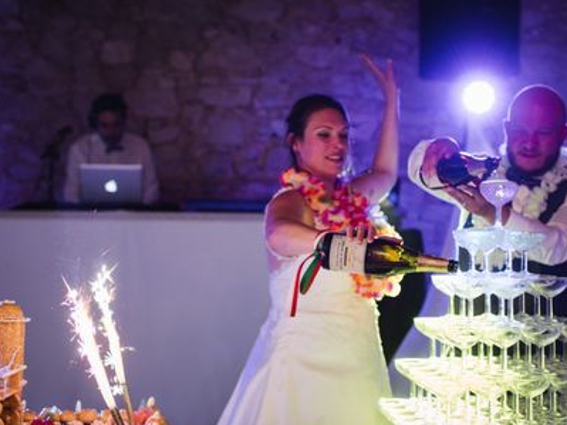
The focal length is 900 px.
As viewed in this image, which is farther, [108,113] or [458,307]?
[108,113]

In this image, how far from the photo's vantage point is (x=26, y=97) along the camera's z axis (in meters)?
6.31

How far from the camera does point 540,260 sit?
7.74ft

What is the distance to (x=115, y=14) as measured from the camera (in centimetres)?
637

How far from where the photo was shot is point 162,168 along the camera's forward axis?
636 centimetres

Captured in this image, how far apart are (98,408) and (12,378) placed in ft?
7.41

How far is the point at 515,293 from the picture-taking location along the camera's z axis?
68.3 inches

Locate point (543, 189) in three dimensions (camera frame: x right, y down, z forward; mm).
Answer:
(766, -67, 2671)

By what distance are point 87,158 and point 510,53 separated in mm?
3010

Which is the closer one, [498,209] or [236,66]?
[498,209]

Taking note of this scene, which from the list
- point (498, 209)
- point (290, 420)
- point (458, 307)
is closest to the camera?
point (498, 209)

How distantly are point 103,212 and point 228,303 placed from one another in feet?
2.29

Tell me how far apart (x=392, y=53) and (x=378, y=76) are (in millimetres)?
3748

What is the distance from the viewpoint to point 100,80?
20.8ft

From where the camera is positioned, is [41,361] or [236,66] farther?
[236,66]

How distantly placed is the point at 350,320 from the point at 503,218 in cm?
75

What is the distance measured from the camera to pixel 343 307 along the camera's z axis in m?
2.67

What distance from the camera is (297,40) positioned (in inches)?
255

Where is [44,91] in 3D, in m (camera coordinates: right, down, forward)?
(-1.66, -0.84, 6.31)

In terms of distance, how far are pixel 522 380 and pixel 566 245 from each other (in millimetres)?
801

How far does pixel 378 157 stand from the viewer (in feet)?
9.76

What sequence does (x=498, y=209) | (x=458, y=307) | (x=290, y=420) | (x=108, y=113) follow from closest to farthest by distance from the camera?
(x=498, y=209) < (x=290, y=420) < (x=458, y=307) < (x=108, y=113)

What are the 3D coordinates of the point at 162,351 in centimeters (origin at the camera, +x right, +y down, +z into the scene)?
(-53, 61, 396)
